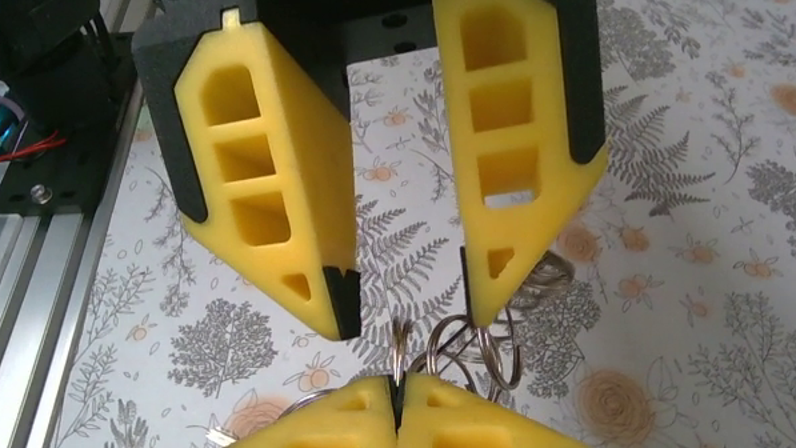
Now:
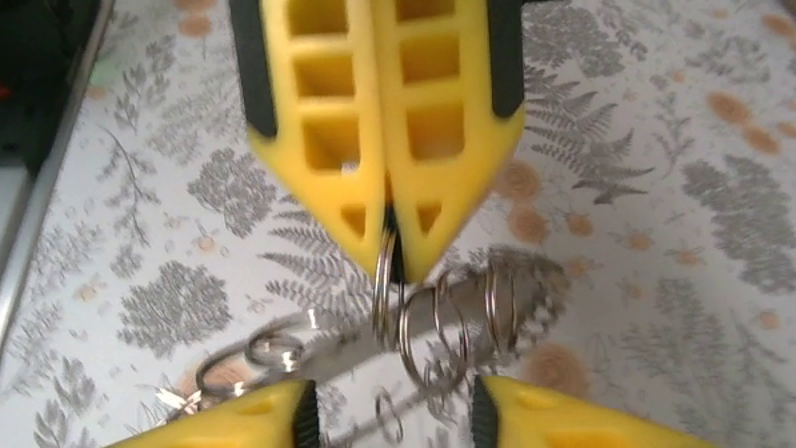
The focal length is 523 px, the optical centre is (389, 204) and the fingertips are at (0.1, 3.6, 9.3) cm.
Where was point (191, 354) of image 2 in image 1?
[238, 392]
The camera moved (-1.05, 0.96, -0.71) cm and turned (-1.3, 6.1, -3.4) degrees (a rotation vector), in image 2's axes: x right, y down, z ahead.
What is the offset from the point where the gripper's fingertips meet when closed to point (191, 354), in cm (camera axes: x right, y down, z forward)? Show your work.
Match in image 1: (238, 392)
Lens distortion: small
With the camera's turn undone = (238, 392) rotated by (1.3, -6.1, 3.4) degrees = (166, 374)
Shift in x = 166 - 191 = -25 px
Pixels from centre = 166 - 389 = -223 px
Depth = (focal length × move right - pixels from centre × move ahead) / shift = (523 × (-1.05) - (-223) × (-0.71)) / (-25) = (-549.15 - 158.33) / (-25) = -707.48 / (-25) = 28.3 cm
Right of the camera = (x - centre x) × depth / focal length = (191 - 389) × 28.3 / 523 = -10.7 cm
Down from the camera = (y - centre y) × depth / focal length = (354 - 204) × 28.3 / 523 = 8.1 cm
From the fingertips = (right, down, depth) - fingertips = (-10.7, 8.1, 28.3) - (0.1, 3.6, 9.3) = (-10.8, 4.5, 19.0) cm
Between the fingers? no
